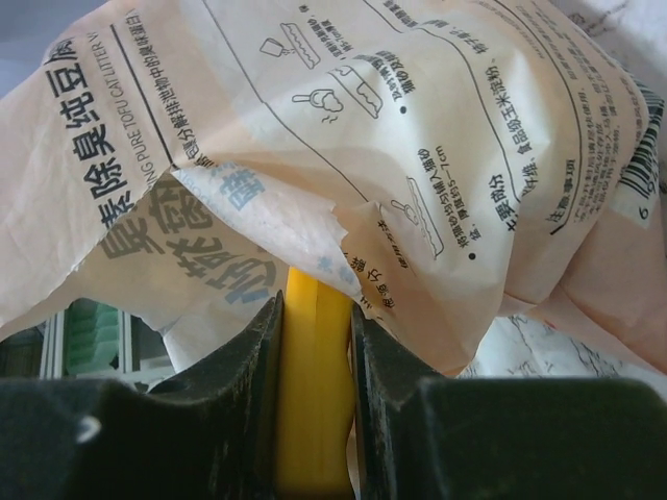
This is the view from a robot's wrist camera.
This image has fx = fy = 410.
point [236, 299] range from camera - 18.4 centimetres
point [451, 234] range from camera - 13.1 centimetres
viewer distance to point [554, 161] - 11.9 centimetres
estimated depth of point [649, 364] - 16.2 centimetres
